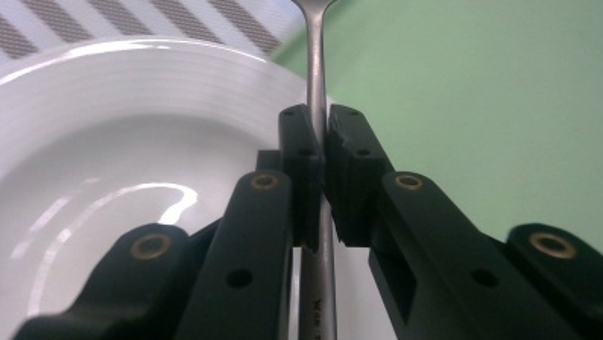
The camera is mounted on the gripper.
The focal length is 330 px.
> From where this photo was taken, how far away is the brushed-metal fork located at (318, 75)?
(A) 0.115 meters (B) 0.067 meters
A
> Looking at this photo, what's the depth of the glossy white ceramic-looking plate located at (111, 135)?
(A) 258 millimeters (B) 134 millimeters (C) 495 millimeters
B
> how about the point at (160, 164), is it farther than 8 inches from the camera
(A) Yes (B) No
B
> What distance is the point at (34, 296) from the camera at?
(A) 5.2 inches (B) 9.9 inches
A
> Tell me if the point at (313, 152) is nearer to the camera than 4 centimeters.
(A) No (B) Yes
A
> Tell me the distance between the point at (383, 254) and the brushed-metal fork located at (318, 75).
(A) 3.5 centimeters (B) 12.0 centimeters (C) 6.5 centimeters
C
